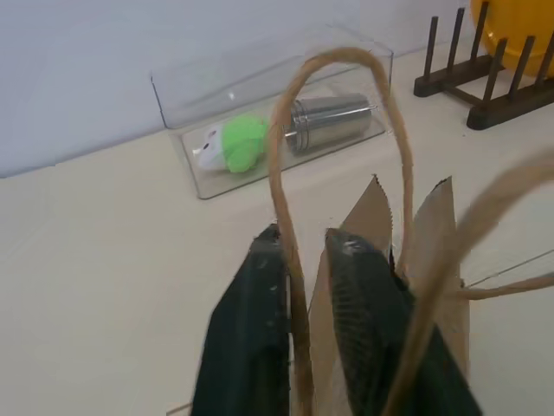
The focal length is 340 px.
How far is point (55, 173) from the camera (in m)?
0.47
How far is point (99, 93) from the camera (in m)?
0.45
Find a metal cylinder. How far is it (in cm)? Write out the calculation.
Pixel: (325, 120)
Edge pixels: (321, 98), (333, 140)
Size in pixels = sqrt((333 - 321)^2 + (140 - 98)^2) = 44 px
Actual size ≈ 4.9 cm
Depth = focal length * actual size / size in pixels = 340 * 4.9 / 44 = 37.9 cm
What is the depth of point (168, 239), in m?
0.34
